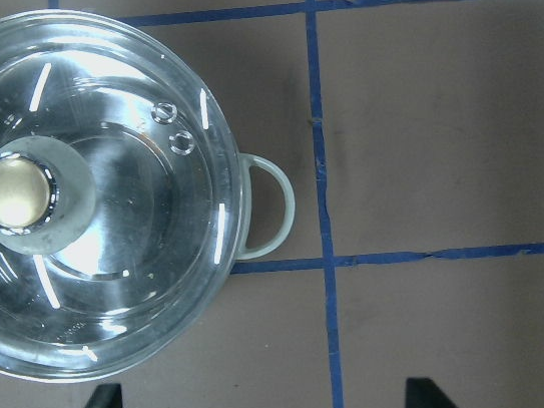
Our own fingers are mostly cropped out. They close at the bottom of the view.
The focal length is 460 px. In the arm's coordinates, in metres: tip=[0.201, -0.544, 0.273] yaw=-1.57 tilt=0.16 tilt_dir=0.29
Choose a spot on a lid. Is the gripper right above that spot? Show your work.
Lid: at (71, 172)
Where the gripper would land: (254, 302)
Gap right in the picture ≈ -0.105 m
Gap up in the picture ≈ 0.095 m
Picture right, in the arm's axes = (cos(yaw), sin(yaw)) = (cos(-1.57), sin(-1.57)) = (0.001, -1.000)
Picture up, in the arm's axes = (-sin(yaw), cos(yaw)) = (1.000, 0.001)
Move = gap right * picture right + gap up * picture up = -0.105 * (0.001, -1.000) + 0.095 * (1.000, 0.001) = (0.095, 0.105) m
Target = tip + move = (0.201, -0.544) + (0.095, 0.105) = (0.296, -0.439) m
Distance to move = sqrt(0.095^2 + 0.105^2) = 0.142 m
Lined up (within 0.02 m)? 0.142 >= 0.02, so no
